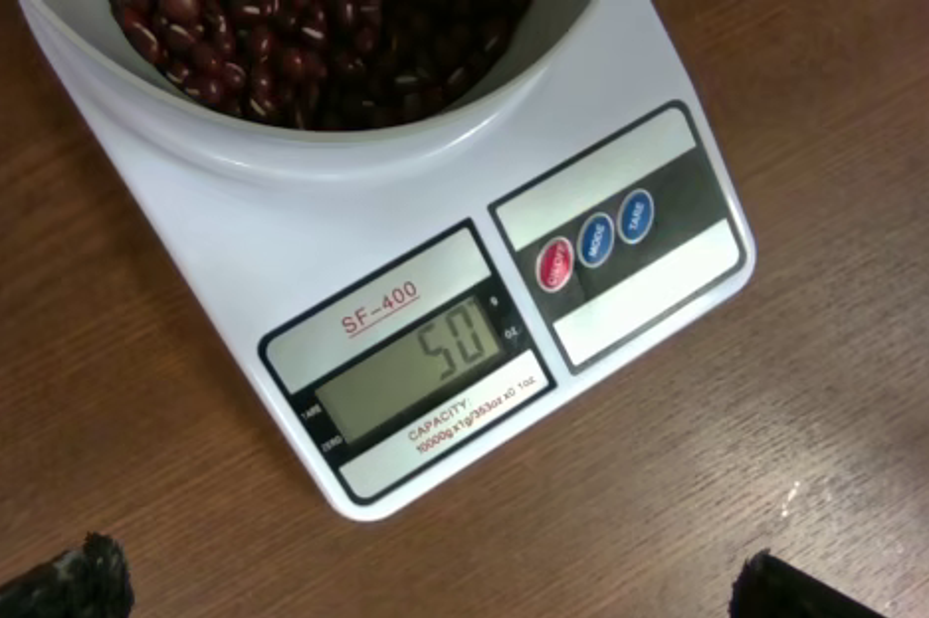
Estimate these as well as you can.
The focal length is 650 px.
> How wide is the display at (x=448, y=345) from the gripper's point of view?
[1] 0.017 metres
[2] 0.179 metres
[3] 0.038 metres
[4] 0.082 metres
[1]
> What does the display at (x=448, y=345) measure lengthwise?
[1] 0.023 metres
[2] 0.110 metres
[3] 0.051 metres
[3]
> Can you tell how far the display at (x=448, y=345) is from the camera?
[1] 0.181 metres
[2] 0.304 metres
[1]
